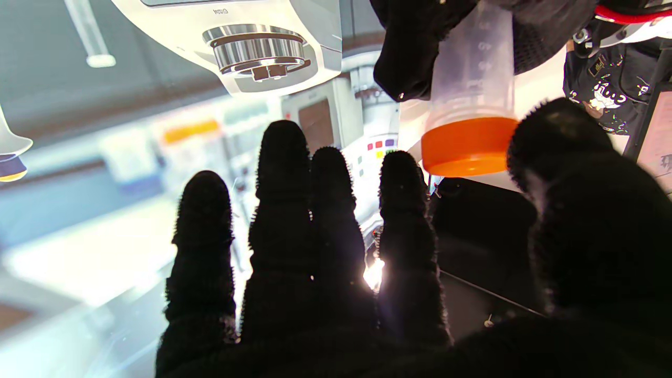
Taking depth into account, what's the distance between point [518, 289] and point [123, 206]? 364.3 cm
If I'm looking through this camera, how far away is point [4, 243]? 41.1 cm
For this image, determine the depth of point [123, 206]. 52.1 cm
